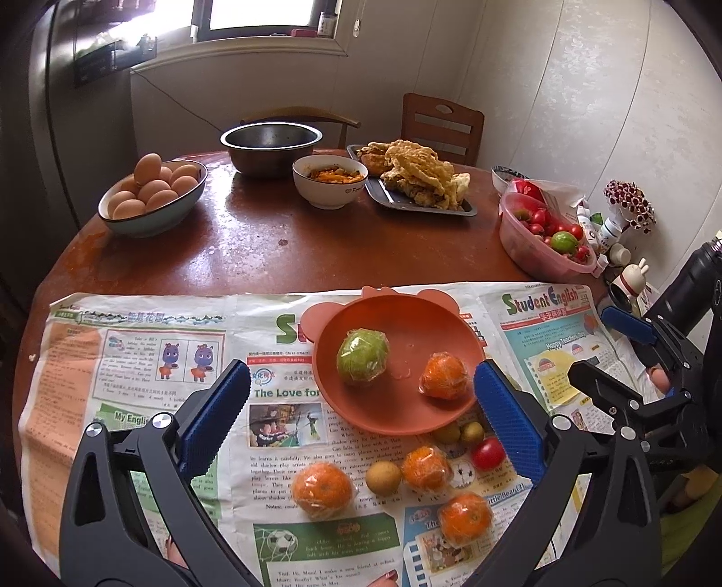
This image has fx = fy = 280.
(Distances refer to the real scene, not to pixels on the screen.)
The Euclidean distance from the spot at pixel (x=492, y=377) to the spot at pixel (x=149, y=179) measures 467 mm.
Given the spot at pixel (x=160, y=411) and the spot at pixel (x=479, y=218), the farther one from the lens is the spot at pixel (x=479, y=218).
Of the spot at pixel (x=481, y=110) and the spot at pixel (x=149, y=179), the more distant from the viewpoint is the spot at pixel (x=481, y=110).
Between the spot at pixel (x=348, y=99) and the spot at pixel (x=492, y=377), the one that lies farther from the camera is the spot at pixel (x=348, y=99).
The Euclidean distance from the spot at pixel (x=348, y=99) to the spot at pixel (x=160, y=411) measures 1276 mm.
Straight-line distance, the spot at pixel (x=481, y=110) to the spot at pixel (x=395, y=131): 440 mm.
